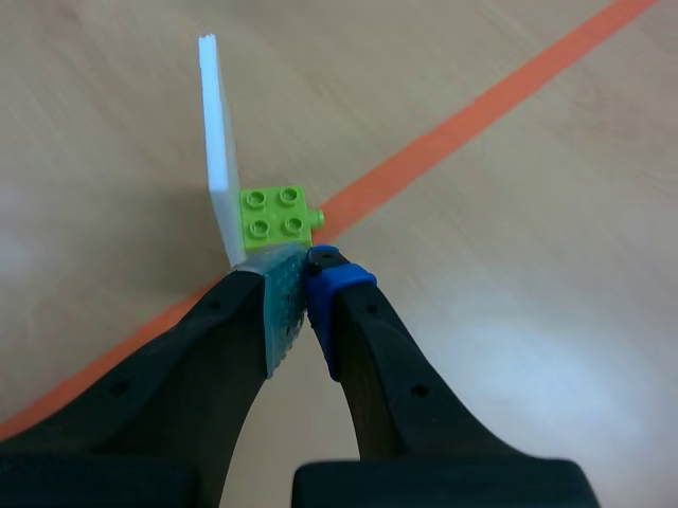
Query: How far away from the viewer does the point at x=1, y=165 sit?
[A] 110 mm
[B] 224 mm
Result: B
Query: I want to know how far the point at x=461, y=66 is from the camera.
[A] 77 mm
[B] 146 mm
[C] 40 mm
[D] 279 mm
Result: D
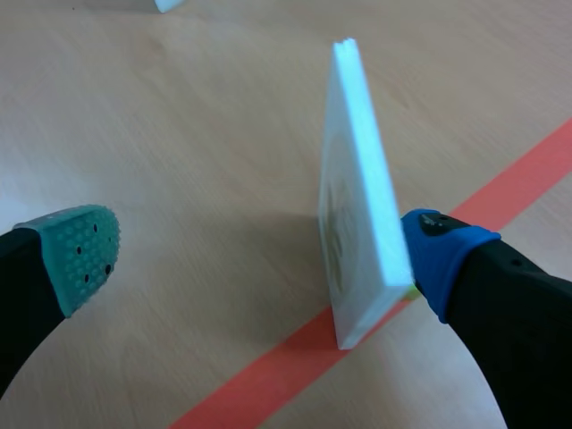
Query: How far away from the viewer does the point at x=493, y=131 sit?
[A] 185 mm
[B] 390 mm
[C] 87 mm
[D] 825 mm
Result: A
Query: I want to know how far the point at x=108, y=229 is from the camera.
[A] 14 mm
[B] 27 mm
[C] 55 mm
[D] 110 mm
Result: D
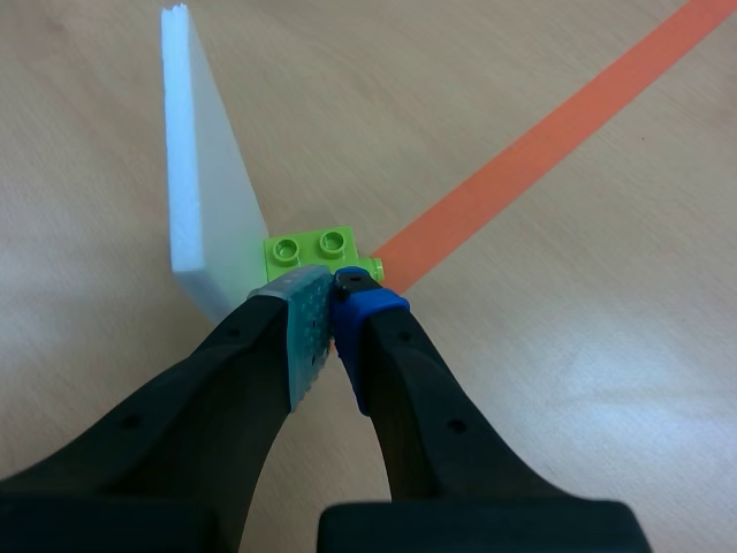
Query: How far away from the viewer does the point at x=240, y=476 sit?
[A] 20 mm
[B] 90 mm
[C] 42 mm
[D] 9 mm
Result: B
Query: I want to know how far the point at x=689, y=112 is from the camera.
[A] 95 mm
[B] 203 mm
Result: B
